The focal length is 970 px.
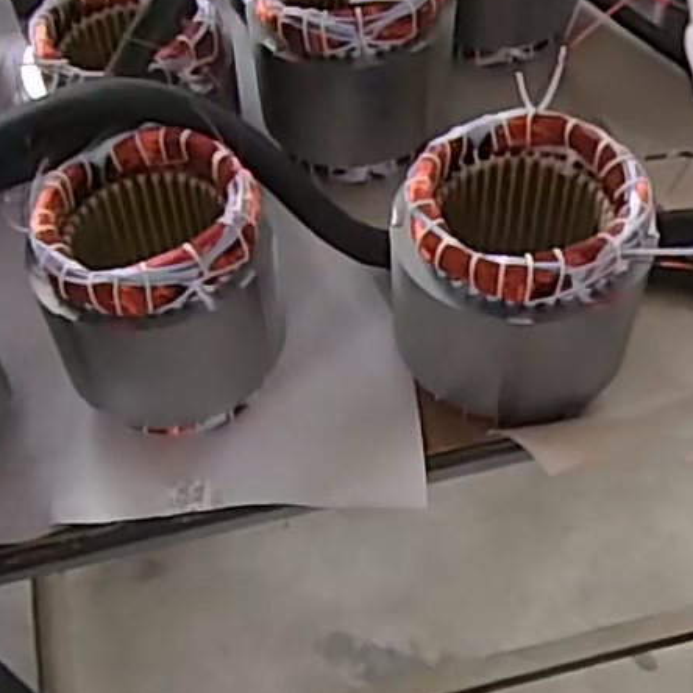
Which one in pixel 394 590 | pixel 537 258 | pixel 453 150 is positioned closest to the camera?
pixel 537 258

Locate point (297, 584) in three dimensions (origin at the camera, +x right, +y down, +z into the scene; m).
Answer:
(-0.070, 0.331, 1.360)

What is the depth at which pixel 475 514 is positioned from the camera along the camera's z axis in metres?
1.414

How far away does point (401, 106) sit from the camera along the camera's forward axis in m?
0.733

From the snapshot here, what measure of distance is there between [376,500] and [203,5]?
366 mm

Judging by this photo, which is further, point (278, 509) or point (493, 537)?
point (493, 537)

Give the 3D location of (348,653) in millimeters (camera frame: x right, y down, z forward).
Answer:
(2, 422, 1353)

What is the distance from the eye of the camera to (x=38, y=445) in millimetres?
649

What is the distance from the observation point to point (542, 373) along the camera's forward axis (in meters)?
0.589

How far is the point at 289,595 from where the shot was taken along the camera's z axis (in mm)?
1356

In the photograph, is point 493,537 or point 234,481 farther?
point 493,537

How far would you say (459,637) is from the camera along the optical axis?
1.381 m

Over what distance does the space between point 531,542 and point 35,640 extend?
0.700 meters

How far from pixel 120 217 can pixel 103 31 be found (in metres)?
0.184

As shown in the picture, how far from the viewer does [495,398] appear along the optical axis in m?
0.608

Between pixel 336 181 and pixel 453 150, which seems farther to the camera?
pixel 336 181

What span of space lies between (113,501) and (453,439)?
0.229m

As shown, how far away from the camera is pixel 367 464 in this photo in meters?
0.633

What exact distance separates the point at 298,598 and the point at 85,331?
2.865ft

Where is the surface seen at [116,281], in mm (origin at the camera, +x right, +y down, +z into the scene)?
(-129, -36, 535)

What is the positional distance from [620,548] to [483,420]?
875mm

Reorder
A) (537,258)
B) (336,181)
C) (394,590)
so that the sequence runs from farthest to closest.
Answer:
(394,590)
(336,181)
(537,258)

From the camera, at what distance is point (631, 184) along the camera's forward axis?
567 millimetres
